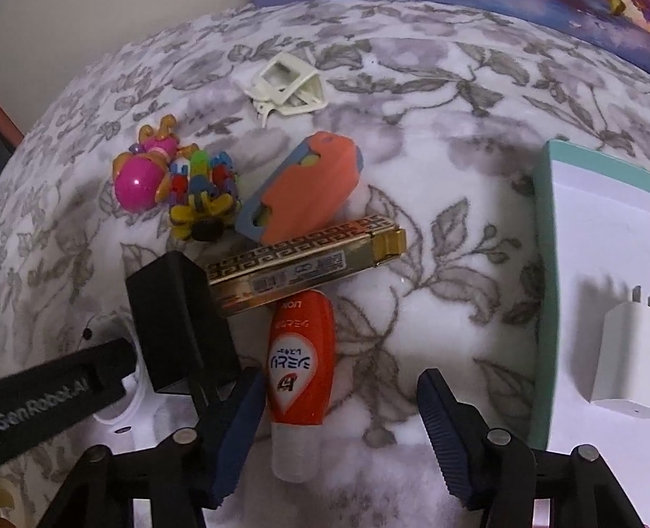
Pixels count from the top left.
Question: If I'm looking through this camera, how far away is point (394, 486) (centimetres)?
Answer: 10.3 centimeters

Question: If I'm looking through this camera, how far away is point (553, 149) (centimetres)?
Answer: 12.5 centimeters

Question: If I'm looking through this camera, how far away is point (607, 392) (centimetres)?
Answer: 8.1 centimeters

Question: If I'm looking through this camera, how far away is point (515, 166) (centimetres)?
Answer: 15.4 centimeters

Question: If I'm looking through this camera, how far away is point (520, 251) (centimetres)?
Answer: 13.4 centimeters

